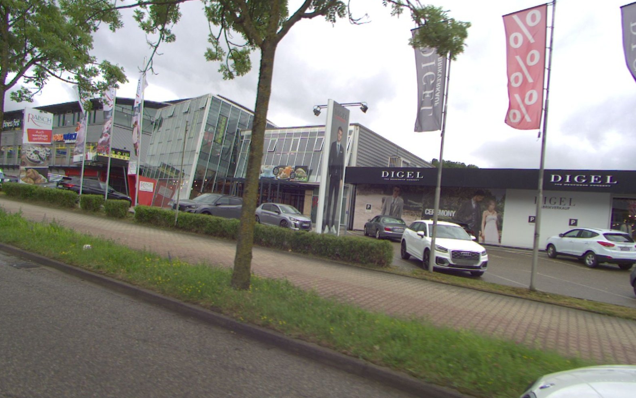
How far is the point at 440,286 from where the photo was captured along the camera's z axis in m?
9.70

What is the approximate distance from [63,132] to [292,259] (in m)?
55.1

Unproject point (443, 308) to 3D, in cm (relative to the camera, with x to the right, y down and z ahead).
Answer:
(234, 197, 731)

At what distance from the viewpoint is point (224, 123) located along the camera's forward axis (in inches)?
1471

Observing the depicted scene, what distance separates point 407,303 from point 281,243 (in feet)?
21.9

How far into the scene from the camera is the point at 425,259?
12.6 meters

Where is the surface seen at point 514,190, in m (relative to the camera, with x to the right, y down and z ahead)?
(11.47, -0.48, 23.18)

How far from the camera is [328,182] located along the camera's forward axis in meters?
13.9

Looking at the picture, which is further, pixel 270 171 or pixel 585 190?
pixel 270 171

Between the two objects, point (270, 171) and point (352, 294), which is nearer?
point (352, 294)

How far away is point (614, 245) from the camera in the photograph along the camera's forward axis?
54.7ft

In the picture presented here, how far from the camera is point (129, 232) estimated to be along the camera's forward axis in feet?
46.2

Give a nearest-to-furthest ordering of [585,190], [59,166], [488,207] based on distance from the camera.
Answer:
[585,190] → [488,207] → [59,166]

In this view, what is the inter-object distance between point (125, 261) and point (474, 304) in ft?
23.0

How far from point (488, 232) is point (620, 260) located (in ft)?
25.0

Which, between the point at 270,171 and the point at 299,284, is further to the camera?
the point at 270,171

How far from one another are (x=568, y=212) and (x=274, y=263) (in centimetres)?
1856

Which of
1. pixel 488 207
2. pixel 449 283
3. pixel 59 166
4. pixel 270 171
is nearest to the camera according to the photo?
pixel 449 283

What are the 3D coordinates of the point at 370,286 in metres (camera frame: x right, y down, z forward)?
(1.19, 1.88, 8.82)

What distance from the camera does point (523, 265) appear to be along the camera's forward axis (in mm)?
16581

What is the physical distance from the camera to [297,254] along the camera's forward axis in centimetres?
1293

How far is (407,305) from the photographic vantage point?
24.0 ft

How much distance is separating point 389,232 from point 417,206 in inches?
210
